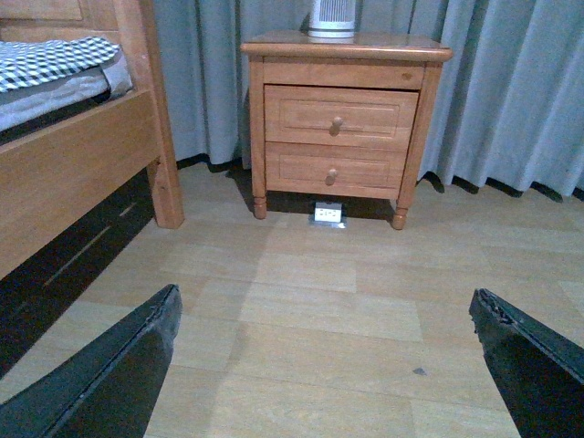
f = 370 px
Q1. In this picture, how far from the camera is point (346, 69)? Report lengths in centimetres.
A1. 83.7 centimetres

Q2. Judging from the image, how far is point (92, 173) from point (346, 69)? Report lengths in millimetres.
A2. 584 millimetres

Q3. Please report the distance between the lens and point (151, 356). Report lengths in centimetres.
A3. 8.4 centimetres

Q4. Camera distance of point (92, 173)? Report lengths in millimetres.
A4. 670 millimetres

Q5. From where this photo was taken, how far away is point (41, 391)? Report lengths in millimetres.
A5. 63 millimetres

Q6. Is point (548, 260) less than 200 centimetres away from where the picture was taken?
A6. yes

